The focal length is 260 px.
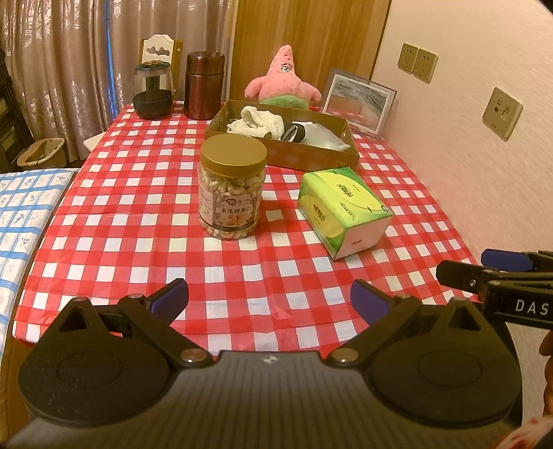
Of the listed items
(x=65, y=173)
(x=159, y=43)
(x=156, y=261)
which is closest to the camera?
(x=156, y=261)

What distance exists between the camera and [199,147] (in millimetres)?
581

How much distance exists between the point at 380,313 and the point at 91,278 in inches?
14.51

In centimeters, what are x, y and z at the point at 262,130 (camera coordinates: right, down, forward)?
(-1.6, -18.5, 51.6)

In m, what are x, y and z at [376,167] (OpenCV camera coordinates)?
(0.278, -0.134, 0.620)

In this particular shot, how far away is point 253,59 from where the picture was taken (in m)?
0.716

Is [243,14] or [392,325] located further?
[243,14]

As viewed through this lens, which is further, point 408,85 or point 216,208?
point 408,85

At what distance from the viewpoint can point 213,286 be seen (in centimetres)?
33.6

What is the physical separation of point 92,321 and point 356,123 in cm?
82.1

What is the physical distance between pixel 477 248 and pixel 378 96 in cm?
52.0

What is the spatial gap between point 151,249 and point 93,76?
5.370ft

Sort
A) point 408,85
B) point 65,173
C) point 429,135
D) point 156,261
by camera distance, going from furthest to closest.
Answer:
1. point 65,173
2. point 408,85
3. point 429,135
4. point 156,261

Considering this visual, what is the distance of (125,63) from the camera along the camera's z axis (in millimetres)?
1256

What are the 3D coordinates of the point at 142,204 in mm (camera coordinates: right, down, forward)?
(-229, -26, 423)

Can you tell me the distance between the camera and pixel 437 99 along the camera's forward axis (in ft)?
1.684

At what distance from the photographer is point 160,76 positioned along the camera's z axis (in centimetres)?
60.0

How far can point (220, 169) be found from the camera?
1.045 ft

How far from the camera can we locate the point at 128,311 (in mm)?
79

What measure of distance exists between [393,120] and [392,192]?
1.055 ft

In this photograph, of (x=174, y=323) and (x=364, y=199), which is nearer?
(x=174, y=323)

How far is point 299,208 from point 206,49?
1405mm

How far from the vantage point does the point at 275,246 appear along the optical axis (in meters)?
0.398
